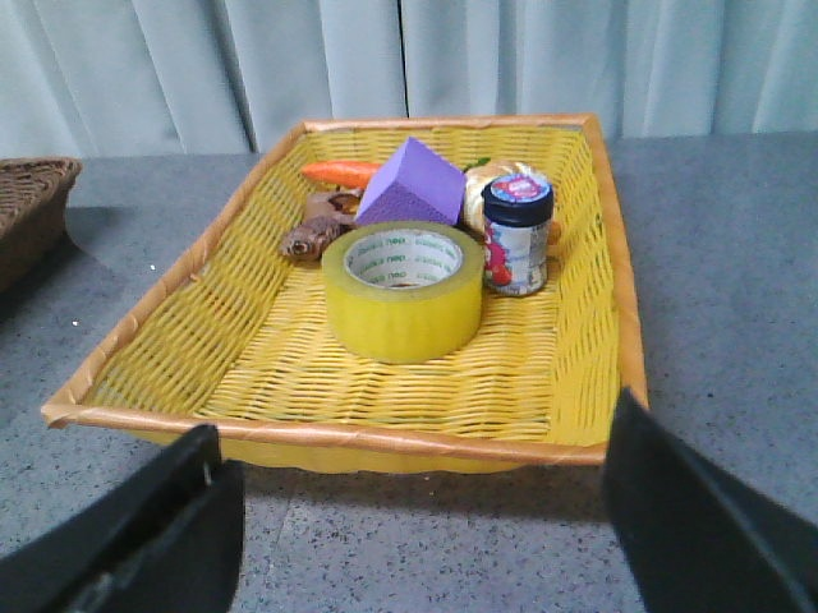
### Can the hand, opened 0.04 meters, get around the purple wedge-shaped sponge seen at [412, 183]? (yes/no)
No

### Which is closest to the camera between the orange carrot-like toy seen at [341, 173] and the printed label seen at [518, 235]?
The printed label is closer.

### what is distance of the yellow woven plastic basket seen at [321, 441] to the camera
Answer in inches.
It's 11.4 inches away.

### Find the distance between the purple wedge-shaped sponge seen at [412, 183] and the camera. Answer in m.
Roughly 0.473 meters from the viewpoint.

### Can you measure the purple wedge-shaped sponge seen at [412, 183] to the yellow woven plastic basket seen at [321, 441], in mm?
Best guess: 241 millimeters.

